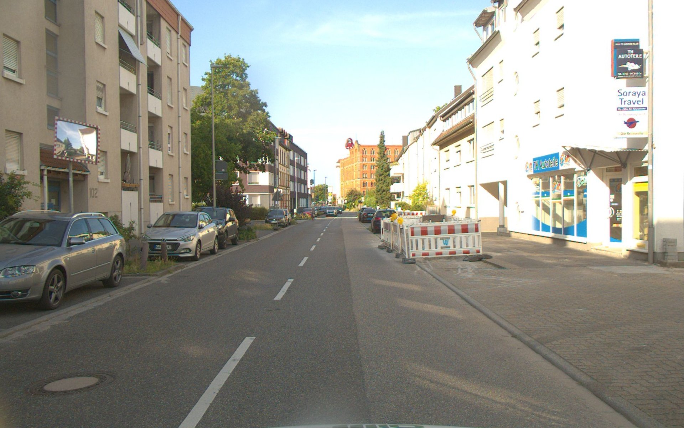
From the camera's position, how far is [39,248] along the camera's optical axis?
935 cm

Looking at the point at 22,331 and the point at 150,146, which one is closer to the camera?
the point at 22,331

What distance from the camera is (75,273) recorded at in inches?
387

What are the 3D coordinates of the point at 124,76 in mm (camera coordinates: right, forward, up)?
(-10492, 27103, 5988)

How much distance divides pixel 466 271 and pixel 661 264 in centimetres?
485

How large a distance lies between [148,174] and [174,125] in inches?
228

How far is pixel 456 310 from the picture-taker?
8971 mm

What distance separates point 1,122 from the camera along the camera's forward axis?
1716cm

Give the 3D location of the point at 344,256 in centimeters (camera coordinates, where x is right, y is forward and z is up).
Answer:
(-10, 1884, -143)

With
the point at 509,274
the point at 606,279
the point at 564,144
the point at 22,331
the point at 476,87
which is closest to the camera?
the point at 22,331

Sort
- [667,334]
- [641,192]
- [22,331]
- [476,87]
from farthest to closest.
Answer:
[476,87] > [641,192] > [22,331] > [667,334]

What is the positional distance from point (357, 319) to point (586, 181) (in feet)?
44.0

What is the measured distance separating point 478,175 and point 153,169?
61.1ft

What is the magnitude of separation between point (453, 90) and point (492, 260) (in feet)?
167

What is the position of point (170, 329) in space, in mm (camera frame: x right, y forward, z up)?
(-2377, 7737, -1515)

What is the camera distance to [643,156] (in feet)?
49.6

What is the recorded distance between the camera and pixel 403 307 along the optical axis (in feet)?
30.0

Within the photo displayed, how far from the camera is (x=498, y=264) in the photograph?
15374 millimetres

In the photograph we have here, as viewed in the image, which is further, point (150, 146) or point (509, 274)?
point (150, 146)

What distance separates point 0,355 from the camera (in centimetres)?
649

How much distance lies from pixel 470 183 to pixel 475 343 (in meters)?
30.4

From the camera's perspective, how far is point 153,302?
10054mm

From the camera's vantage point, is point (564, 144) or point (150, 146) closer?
point (564, 144)
